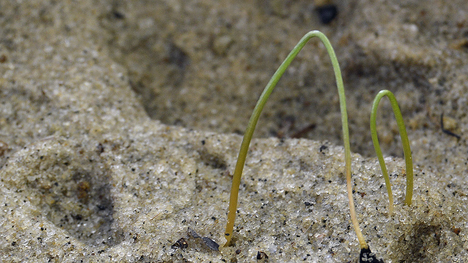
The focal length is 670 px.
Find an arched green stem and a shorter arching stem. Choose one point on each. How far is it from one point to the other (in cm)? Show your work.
Arched green stem: pixel (254, 121), depth ≈ 6.0 cm
Shorter arching stem: pixel (404, 147), depth ≈ 6.3 cm
Offset across the image ≈ 1.4 cm
Depth offset = 6.3 − 6.0 = 0.3 cm
Straight-line distance = √(offset across the image² + depth offset²) = √(1.4² + 0.3²) = 1.4 cm
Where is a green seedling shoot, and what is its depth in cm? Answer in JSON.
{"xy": [365, 253], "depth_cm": 6.1}
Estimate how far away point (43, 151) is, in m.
0.072
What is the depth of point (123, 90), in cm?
8.1
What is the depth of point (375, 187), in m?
0.068
